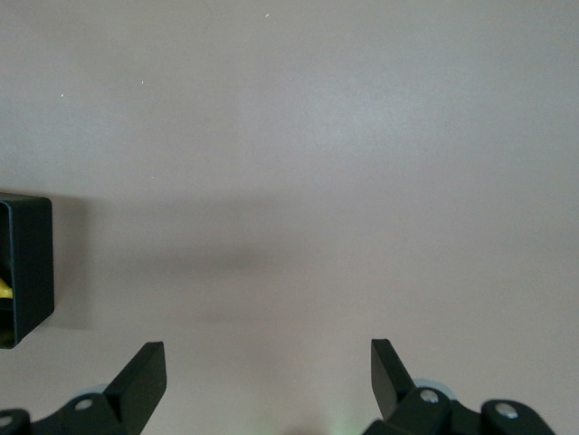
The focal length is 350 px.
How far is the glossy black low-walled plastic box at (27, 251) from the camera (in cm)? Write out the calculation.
Physical size ≈ 22.7 cm
Endpoints: (27, 196), (27, 334)
Size in the image = 334 − 196 = 138 px
Depth = focal length × physical size / size in the image = 350 × 22.7 / 138 = 57.6 cm
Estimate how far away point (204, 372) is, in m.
0.670
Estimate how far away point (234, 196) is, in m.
0.606
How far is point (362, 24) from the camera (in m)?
0.551
